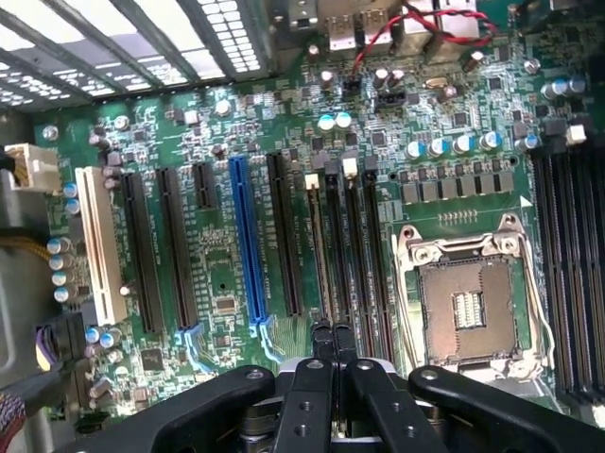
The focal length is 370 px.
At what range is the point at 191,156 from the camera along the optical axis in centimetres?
20.9

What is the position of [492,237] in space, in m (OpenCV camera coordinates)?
(0.104, 0.004, 0.202)

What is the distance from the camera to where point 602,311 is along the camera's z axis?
20.4 cm

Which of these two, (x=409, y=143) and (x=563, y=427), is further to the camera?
(x=409, y=143)

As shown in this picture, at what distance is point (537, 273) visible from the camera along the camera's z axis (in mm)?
205

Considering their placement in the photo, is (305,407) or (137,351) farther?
(137,351)

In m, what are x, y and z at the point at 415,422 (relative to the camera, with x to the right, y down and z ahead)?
(0.024, 0.041, 0.079)

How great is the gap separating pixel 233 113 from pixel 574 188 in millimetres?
192

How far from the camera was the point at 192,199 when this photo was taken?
0.21 m

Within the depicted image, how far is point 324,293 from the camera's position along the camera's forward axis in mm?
208

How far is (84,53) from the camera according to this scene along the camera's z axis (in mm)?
157

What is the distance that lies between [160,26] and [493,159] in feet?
0.58

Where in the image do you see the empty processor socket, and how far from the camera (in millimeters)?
(471, 306), 206 millimeters

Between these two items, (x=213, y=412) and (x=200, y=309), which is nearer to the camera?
(x=213, y=412)

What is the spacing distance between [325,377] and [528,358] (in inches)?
6.35

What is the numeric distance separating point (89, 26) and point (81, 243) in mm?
120

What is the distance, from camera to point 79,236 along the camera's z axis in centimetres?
20.8

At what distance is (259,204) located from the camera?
0.686 ft
